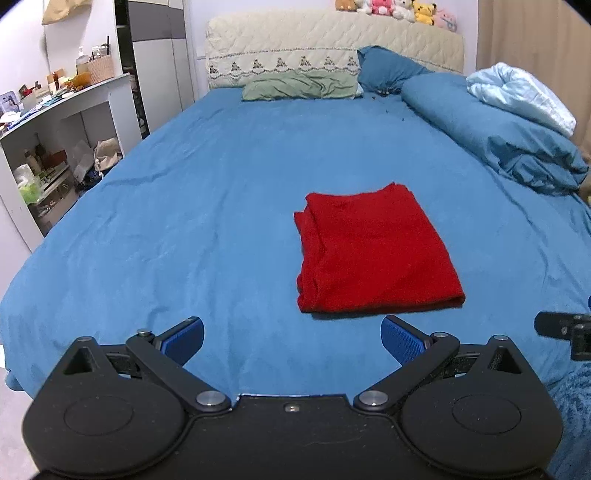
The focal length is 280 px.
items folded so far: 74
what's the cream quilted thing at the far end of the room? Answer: a headboard
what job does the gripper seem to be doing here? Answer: folding laundry, by the look of it
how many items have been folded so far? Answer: 74 items have been folded so far.
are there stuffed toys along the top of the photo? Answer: yes, a row of them
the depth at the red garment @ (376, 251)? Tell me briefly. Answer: Estimated at 39.4 cm.
